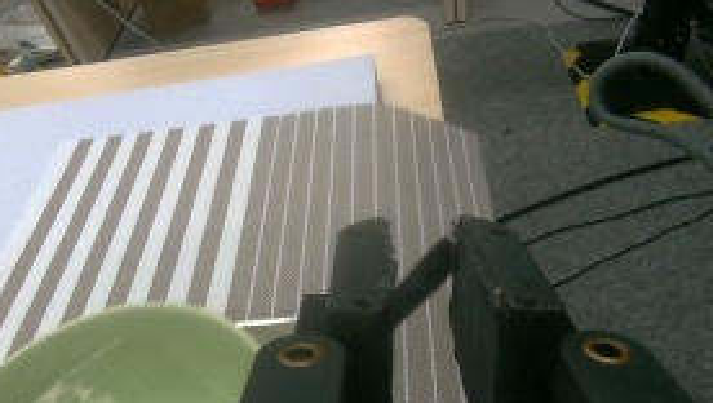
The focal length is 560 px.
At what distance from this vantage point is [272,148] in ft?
1.189

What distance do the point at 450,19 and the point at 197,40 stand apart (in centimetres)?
85.0

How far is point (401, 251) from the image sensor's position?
28.9 centimetres

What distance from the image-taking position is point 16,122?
43.8 centimetres

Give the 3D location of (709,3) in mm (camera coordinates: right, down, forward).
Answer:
(823, -461, 1301)

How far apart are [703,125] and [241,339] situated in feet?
4.432

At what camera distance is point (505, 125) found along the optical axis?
136.1 centimetres

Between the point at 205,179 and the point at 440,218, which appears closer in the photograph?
the point at 440,218

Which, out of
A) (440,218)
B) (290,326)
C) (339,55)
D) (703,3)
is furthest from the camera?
(703,3)

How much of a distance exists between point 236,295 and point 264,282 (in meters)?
0.015

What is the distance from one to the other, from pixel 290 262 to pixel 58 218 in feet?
0.529

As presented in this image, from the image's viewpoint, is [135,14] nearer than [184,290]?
No

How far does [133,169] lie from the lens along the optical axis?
372mm

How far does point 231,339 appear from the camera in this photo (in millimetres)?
190

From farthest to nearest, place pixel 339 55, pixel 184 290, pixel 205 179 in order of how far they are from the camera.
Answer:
pixel 339 55, pixel 205 179, pixel 184 290

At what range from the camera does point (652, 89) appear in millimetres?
1351

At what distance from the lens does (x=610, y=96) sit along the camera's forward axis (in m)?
1.351

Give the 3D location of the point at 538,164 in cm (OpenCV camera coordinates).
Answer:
(40.7, -8.3, 124.9)

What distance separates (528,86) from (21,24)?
1.808 metres

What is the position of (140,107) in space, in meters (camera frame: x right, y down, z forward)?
(-0.159, -0.069, 0.422)

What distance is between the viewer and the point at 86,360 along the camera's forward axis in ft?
0.673

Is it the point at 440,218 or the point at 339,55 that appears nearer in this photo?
the point at 440,218
